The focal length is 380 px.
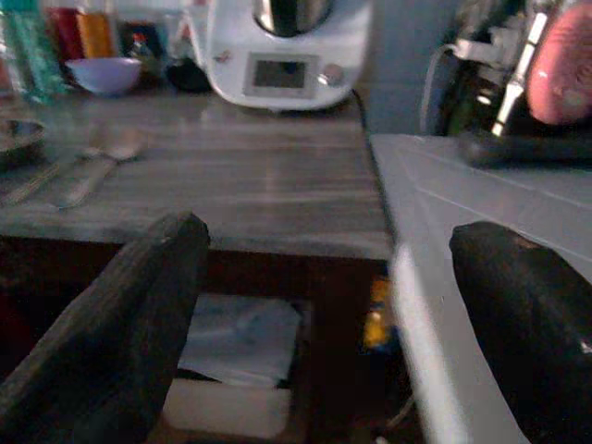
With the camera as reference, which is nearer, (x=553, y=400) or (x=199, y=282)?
(x=553, y=400)

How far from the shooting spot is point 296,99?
2.089 feet

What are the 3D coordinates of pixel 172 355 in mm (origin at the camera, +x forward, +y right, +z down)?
(75, -25, 28)

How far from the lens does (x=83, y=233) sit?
328 mm

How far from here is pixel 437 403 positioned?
0.677 ft

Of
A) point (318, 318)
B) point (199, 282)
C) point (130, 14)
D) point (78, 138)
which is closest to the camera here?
point (199, 282)

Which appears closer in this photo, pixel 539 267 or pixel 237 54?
pixel 539 267

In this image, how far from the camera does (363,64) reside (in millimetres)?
638

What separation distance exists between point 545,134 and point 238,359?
26.63 inches

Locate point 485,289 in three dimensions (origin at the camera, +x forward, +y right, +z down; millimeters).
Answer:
(83, 42, 16)

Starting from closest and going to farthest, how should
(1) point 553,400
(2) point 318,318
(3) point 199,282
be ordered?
(1) point 553,400
(3) point 199,282
(2) point 318,318

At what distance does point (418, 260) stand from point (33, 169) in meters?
0.421

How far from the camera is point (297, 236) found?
1.051ft

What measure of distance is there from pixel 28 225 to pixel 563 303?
38.8 centimetres

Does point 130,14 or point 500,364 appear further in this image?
point 130,14

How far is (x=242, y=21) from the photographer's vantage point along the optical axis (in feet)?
2.249

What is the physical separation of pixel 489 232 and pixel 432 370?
162mm

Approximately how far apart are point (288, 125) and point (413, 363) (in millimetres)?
448

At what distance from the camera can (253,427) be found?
2.936 feet

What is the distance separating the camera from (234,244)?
12.53 inches

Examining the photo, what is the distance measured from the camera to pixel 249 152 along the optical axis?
1.626ft

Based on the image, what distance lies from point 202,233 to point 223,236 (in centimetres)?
22.5

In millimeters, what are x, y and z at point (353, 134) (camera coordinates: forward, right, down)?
(583, 90, -127)
